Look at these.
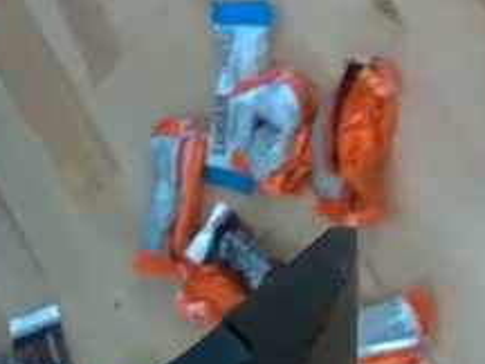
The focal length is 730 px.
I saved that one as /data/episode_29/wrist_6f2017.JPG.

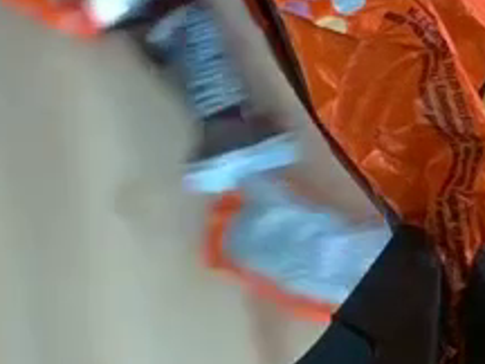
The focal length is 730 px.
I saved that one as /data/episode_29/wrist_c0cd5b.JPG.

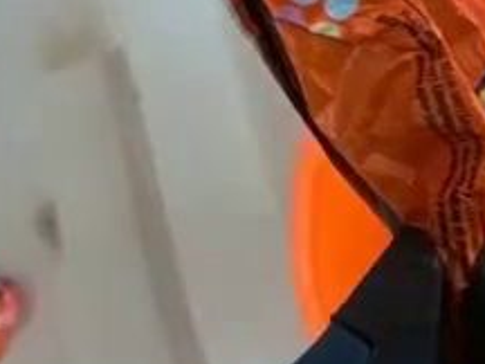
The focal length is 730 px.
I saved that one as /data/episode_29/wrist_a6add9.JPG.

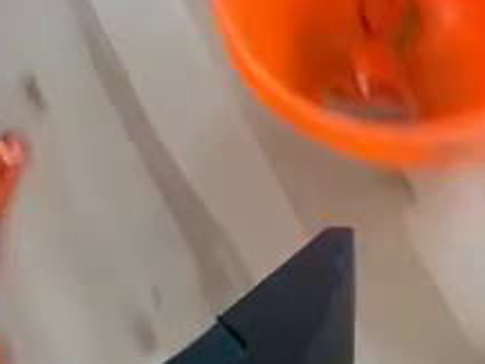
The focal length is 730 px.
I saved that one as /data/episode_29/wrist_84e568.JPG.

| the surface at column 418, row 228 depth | 35.7 centimetres |
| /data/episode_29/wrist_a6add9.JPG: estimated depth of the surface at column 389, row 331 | 7.2 centimetres |
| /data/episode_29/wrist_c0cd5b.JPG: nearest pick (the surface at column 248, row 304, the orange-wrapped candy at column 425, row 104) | the orange-wrapped candy at column 425, row 104 |
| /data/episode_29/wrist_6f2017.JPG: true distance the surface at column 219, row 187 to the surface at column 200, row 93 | 5.0 centimetres |
